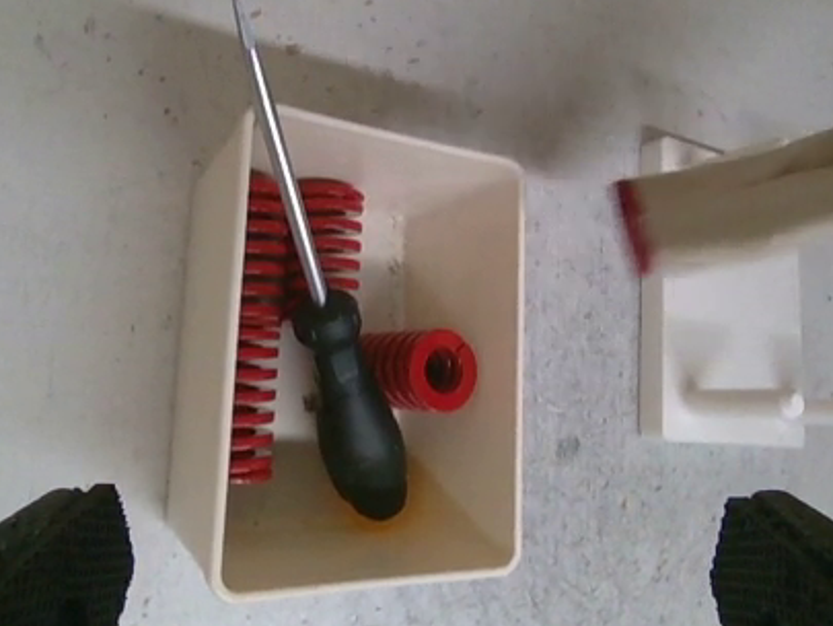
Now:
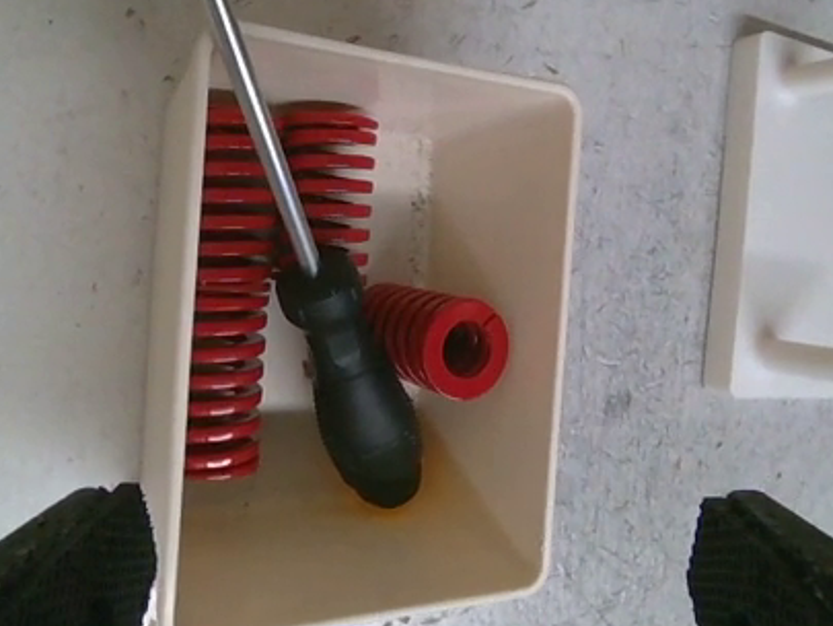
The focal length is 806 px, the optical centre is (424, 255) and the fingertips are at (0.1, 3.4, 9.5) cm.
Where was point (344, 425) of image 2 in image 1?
[343, 438]
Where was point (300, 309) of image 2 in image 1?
[312, 330]
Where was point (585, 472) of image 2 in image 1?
[543, 508]
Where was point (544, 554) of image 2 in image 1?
[516, 539]
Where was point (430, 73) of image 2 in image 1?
[409, 148]
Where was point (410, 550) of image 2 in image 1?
[402, 553]
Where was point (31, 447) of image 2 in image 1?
[76, 465]
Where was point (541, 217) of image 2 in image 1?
[498, 264]
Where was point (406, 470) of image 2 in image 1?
[395, 481]
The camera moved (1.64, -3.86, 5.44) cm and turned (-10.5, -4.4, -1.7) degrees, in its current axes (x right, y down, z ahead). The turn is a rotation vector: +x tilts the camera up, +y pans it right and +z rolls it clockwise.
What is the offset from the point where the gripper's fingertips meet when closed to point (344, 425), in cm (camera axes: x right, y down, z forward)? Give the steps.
Match in image 1: (343, 438)
Lens distortion: small
Corrected for the turn = (343, 438) rotated by (10.5, 4.4, 1.7) degrees = (403, 285)
Shift in y = 285 − 425 = -140 px
Pixels from centre = 285 − 255 = 30 px
Depth = (focal length × move down − pixels from centre × move ahead) ÷ shift = (806 × (-3.86) − 30 × 5.44) ÷ (-140) = (-3111.16 − 163.2) ÷ (-140) = -3274.36 ÷ (-140) = 23.4 cm
Right of the camera = (x − centre x) × depth ÷ focal length = (344 − 424) × 23.4 ÷ 806 = -2.3 cm
Down from the camera = (y − centre y) × depth ÷ focal length = (425 − 255) × 23.4 ÷ 806 = 4.9 cm
Offset = (right, down, depth) − fingertips = (-2.3, 4.9, 23.4) − (0.1, 3.4, 9.5) = (-2.4, 1.5, 13.9) cm
Is that point where the fingertips would close? no
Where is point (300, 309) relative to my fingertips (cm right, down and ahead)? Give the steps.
Match in image 1: (312, 330)
Lens distortion: small
Corrected for the turn = (312, 330) rotated by (10.5, 4.4, 1.7) degrees = (375, 179)
Shift in y = 179 − 309 = -130 px
Pixels from centre = 179 − 255 = -76 px
Depth = (focal length × move down − pixels from centre × move ahead) ÷ shift = (806 × (-3.86) − (-76) × 5.44) ÷ (-130) = (-3111.16 − (-413.44)) ÷ (-130) = -2697.72 ÷ (-130) = 20.8 cm
Right of the camera = (x − centre x) × depth ÷ focal length = (300 − 424) × 20.8 ÷ 806 = -3.2 cm
Down from the camera = (y − centre y) × depth ÷ focal length = (309 − 255) × 20.8 ÷ 806 = 1.4 cm
Offset = (right, down, depth) − fingertips = (-3.2, 1.4, 20.8) − (0.1, 3.4, 9.5) = (-3.3, -2.0, 11.3) cm
Is that point where the fingertips would close? no
